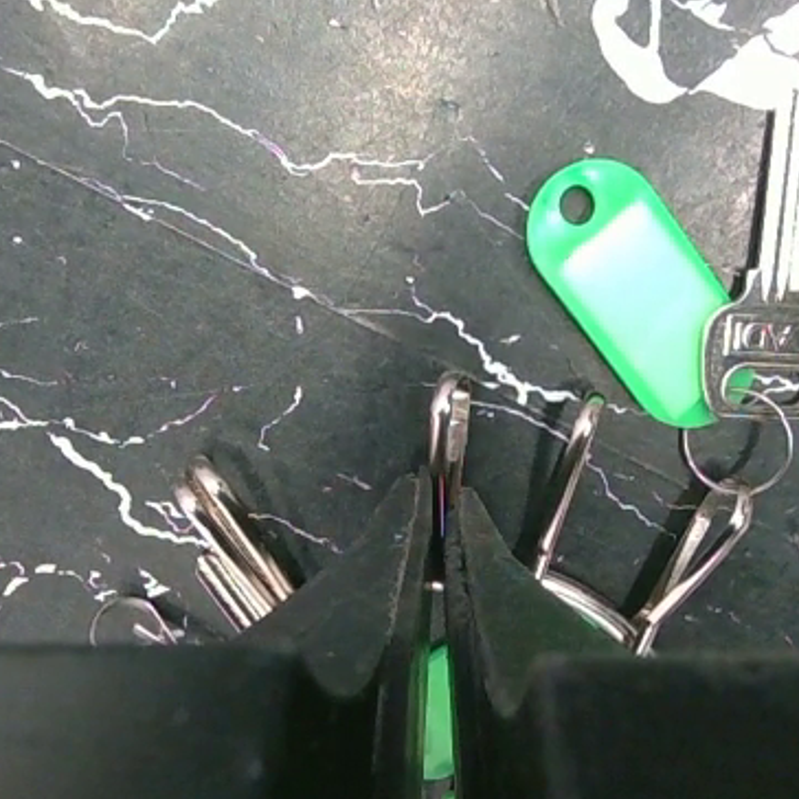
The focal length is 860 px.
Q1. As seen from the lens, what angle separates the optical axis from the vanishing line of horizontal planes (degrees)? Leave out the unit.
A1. 76

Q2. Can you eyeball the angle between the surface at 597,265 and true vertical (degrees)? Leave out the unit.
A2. 87

